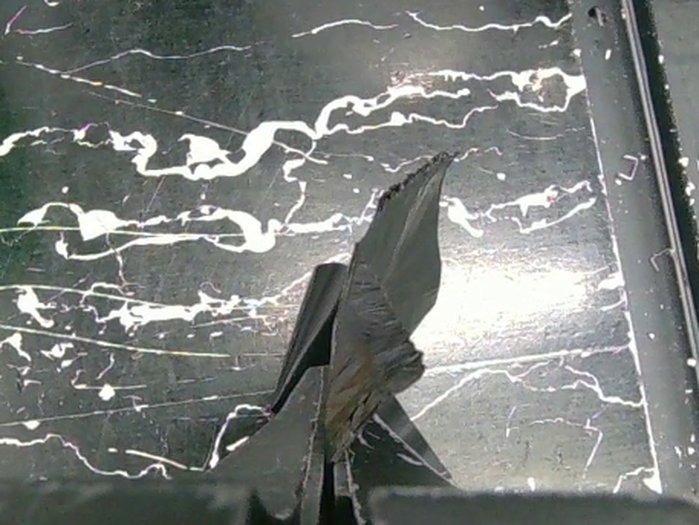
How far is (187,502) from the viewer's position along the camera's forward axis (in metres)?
0.04

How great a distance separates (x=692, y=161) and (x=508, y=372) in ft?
0.49

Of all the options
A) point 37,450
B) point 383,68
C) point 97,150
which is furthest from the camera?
point 383,68

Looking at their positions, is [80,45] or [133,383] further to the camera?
[80,45]

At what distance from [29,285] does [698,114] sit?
350 mm

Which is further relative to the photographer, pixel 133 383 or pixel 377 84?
pixel 377 84

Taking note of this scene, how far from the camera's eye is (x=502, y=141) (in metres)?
0.31

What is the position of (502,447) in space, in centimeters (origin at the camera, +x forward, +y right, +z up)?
(28.1, 7.3, -8.9)

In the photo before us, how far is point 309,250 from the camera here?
11.48 inches

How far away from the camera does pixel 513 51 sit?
32.2 centimetres

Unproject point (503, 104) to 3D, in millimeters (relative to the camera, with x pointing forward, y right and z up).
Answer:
(315, 80, 81)

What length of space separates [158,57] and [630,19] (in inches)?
10.07

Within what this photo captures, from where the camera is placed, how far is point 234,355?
0.28m

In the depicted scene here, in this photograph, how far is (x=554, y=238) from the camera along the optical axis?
0.997 feet

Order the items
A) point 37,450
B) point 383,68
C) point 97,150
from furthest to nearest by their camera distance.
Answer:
point 383,68 > point 97,150 > point 37,450

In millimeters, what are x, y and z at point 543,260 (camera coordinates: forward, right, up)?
(301, 97, 0)

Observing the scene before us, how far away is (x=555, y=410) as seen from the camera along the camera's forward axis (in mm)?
287

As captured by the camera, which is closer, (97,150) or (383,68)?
(97,150)

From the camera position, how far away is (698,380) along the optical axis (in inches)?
11.89

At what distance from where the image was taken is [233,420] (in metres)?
0.27

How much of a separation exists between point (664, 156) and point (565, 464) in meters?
0.17

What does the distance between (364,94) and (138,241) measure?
0.13 metres

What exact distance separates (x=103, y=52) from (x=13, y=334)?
0.475 ft
